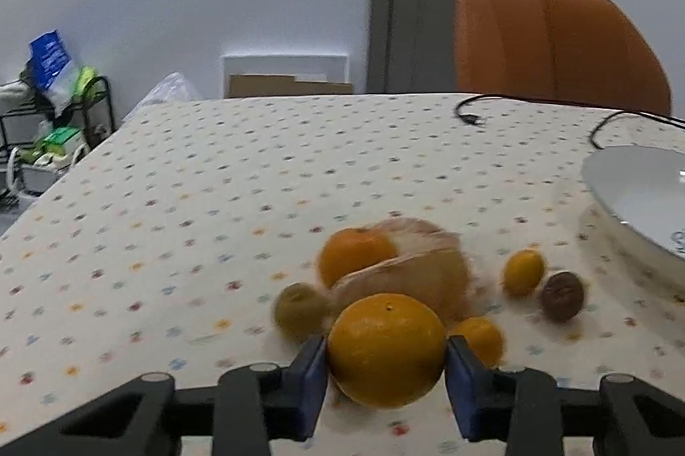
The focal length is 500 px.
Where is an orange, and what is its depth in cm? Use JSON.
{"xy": [389, 342], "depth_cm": 13.7}
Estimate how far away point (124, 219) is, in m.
0.31
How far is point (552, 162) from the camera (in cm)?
43.8
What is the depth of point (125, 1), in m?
1.49
